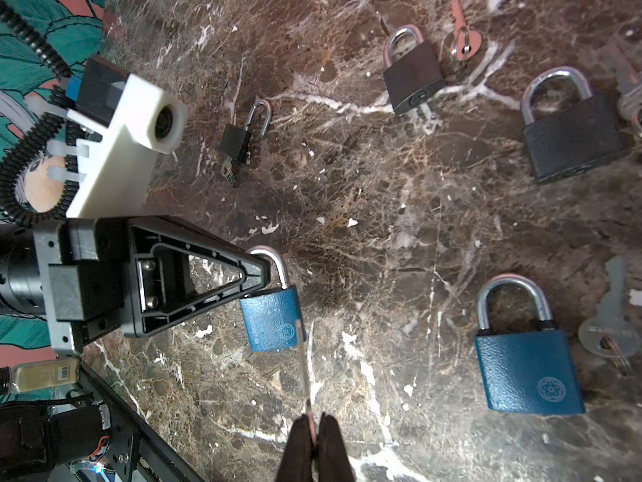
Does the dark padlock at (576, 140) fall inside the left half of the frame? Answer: No.
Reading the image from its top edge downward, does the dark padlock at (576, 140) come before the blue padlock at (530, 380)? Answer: Yes.
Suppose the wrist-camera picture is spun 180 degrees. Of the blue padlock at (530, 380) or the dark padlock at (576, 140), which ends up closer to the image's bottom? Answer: The dark padlock.
